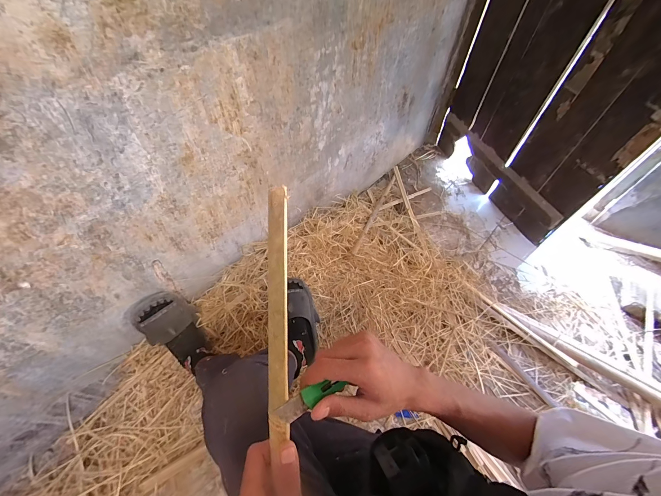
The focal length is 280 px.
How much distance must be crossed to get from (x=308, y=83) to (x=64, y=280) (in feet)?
2.431

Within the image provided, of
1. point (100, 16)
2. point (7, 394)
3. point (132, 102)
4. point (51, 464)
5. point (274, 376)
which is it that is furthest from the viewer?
point (51, 464)

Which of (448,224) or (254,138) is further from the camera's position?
(448,224)

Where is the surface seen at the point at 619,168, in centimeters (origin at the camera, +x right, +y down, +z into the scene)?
(108.5, -29.8, 104.9)

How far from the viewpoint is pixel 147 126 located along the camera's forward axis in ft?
1.751

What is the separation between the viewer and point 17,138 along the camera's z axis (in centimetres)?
41.4

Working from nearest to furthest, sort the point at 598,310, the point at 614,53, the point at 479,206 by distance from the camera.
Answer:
the point at 614,53, the point at 598,310, the point at 479,206

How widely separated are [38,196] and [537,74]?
1542 millimetres

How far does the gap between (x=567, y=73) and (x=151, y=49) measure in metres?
1.270

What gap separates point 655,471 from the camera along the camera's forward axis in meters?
0.217

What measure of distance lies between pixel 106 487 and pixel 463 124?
1936 mm

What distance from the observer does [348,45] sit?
0.798 m

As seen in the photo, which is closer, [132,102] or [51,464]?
[132,102]

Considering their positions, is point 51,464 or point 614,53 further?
point 614,53

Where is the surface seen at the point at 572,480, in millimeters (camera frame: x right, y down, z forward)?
(235, 226, 270)

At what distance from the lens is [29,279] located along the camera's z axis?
528mm

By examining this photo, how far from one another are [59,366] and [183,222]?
0.450 metres

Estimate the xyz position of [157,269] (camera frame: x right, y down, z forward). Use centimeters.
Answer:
(-45.5, 5.7, 73.6)

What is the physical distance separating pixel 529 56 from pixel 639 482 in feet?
4.520

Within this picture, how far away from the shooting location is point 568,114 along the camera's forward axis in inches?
39.38

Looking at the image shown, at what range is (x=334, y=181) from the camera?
115.9cm

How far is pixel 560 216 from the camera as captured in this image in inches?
48.53

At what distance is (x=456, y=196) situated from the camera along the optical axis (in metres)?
1.426
